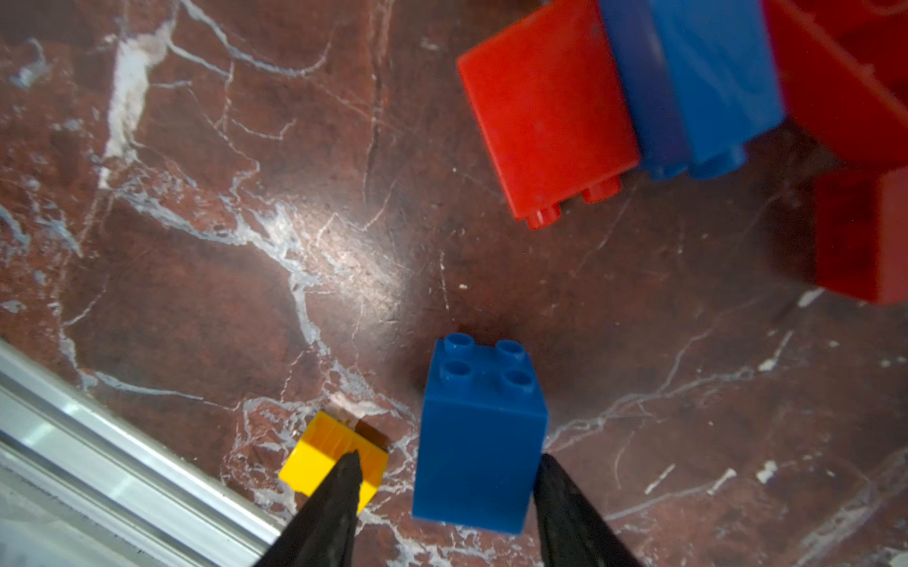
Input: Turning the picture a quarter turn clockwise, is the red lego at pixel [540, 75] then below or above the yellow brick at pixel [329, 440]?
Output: below
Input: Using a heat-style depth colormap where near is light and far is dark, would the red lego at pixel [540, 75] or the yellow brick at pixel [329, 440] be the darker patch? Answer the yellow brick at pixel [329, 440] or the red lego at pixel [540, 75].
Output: the yellow brick
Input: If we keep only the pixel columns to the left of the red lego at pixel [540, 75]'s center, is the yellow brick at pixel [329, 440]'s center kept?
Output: yes
